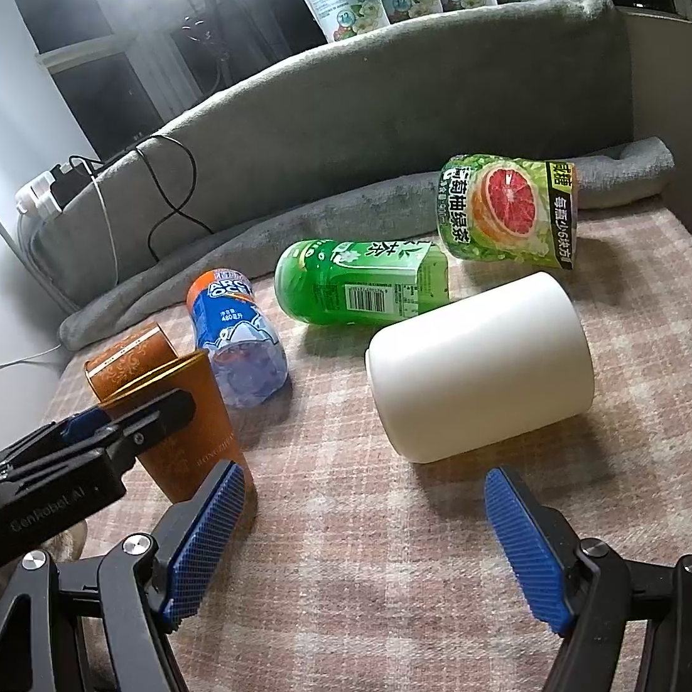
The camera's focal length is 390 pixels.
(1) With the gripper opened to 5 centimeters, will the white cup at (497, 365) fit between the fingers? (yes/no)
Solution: no
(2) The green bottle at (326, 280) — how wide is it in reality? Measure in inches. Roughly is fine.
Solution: It measures about 2 inches.
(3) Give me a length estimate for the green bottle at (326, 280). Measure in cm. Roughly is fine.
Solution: Around 12 centimeters long.
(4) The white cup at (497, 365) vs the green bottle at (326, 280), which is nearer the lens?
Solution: Should be the white cup.
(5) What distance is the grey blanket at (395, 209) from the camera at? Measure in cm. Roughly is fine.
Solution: Looks like 33 centimeters.
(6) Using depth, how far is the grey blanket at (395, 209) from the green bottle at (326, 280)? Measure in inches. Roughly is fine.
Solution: That's roughly 5 inches.
